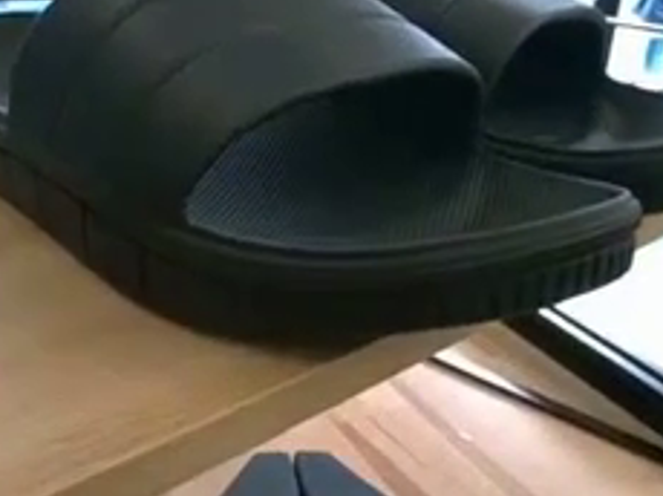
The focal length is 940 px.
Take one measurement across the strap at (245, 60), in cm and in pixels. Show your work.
True span: about 9.6 cm
Endpoints: (8, 123), (401, 19)
Span in pixels = sqrt((401 - 8)^2 + (123 - 19)^2) = 407 px
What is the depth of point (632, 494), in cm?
40.1
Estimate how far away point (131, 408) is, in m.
0.176
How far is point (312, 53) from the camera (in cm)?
19.8
